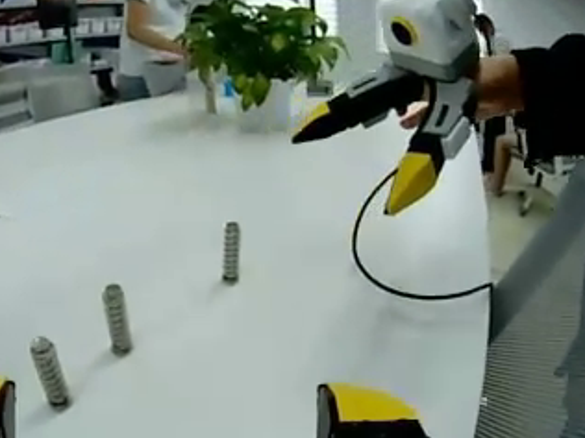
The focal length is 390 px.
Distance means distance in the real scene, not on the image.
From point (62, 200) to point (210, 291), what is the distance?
313mm

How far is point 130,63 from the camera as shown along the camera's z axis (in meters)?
1.47

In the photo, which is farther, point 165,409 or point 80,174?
point 80,174

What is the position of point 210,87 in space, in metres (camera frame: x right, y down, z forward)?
(-0.213, -0.360, 1.011)

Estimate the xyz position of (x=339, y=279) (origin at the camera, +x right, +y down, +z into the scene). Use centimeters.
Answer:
(4.8, 5.9, 38.1)

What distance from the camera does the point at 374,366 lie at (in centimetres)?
27.9

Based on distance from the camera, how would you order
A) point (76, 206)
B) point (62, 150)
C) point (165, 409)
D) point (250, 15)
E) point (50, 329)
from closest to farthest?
point (165, 409) < point (50, 329) < point (76, 206) < point (62, 150) < point (250, 15)

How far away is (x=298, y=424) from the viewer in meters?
0.23

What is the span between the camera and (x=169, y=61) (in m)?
1.49

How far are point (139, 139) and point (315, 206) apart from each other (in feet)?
1.64

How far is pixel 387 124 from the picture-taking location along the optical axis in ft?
3.67

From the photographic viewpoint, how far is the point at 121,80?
151.4 cm

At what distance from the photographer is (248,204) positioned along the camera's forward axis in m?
0.53

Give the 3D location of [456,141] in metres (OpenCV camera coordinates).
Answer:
(0.127, -0.055, 0.275)

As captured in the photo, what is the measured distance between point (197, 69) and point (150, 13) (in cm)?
72.9

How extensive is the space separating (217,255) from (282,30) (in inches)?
23.98

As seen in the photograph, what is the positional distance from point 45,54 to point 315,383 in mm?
5633

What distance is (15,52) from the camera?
155.00 inches

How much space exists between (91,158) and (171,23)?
107.4 centimetres

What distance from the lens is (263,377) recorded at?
260 mm

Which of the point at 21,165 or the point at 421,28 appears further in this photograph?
the point at 21,165

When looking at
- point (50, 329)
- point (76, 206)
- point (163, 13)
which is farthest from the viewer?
point (163, 13)

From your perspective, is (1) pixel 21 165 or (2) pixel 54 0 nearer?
(1) pixel 21 165
